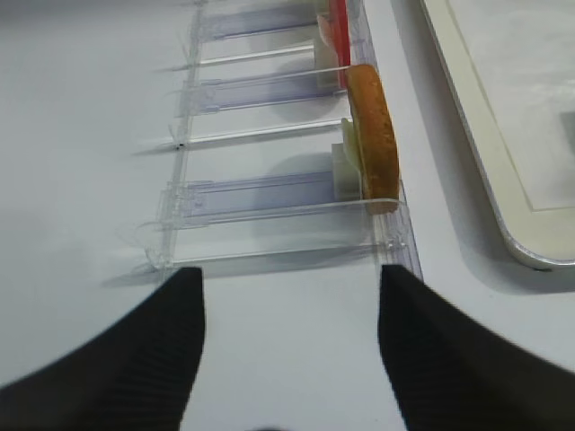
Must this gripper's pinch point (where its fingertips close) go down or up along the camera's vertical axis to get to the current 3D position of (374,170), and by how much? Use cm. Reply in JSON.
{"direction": "up", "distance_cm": 4.2}

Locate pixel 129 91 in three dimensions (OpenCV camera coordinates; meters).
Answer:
(-0.154, -0.101, 0.430)

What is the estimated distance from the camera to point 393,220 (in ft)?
1.060

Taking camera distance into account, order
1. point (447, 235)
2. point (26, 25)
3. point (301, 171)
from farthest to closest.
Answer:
point (26, 25) > point (301, 171) > point (447, 235)

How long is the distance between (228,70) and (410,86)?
0.571ft

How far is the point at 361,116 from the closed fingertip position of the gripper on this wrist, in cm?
14.7

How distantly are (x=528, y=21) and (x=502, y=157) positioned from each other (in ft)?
0.565

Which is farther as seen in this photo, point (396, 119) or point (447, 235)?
point (396, 119)

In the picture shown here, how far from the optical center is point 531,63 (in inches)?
15.17

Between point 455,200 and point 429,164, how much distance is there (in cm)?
3.6

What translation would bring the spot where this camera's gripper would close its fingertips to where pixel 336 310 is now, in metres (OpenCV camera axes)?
(0.031, 0.049, 0.175)

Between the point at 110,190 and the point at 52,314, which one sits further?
the point at 110,190

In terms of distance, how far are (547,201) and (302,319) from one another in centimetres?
19.1

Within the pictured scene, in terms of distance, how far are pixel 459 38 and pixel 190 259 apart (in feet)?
1.008

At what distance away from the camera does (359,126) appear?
245 millimetres

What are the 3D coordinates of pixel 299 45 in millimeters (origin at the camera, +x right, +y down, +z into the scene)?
(11, -150, 440)

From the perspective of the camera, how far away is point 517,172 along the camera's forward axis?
1.064 ft

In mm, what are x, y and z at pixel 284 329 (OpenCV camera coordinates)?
(-3, 89, 292)

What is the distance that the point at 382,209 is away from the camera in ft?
0.960

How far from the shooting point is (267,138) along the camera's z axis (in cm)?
38.2

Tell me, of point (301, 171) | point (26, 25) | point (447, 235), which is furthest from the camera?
point (26, 25)

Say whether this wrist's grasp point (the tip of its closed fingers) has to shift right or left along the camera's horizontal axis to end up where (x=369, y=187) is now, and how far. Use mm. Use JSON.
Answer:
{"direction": "right", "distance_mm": 48}

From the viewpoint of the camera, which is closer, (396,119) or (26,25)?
(396,119)

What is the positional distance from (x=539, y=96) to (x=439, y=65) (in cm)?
8.6

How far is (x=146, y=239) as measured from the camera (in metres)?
0.344

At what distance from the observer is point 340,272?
12.19 inches

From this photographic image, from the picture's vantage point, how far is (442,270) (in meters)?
0.301
